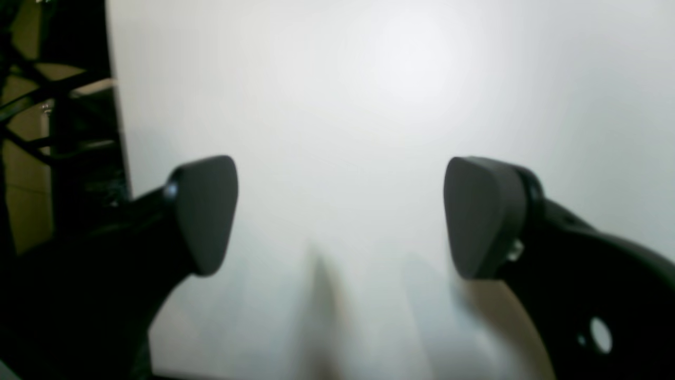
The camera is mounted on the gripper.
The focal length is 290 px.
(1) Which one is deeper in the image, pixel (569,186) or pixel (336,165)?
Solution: Pixel (336,165)
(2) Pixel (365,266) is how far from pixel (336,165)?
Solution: 2.8 inches
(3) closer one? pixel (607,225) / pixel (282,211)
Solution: Pixel (607,225)
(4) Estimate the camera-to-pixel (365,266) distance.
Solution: 7.6 inches
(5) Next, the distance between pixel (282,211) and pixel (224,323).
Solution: 4.6 inches
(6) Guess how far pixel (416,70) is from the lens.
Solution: 6.8 inches
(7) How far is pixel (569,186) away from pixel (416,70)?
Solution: 4.1 inches
